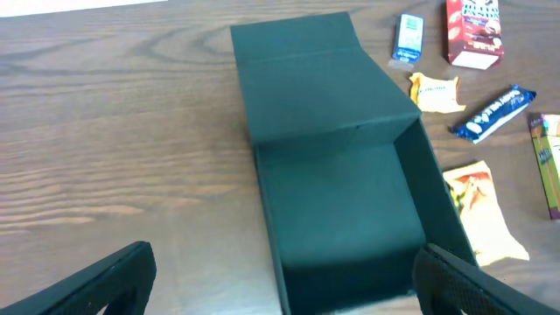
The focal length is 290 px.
From where this photo was taken, how far away is pixel <31, 91>? In cm, please. No need to be exact. Digits only. Answer: 40
For the log: distance between pixel <31, 91> and the container seen at <340, 210>? In cm, please. No need to be exact. Digits only. Answer: 46
Tell me if the container seen at <340, 210> is nearer to the camera than 90 cm. Answer: yes
What distance separates pixel <46, 189> from the camera? In cm, please. No need to be exact. Digits only. Answer: 36
Which is the more faraway one, pixel <345, 15> or pixel <26, 280>? Answer: pixel <345, 15>
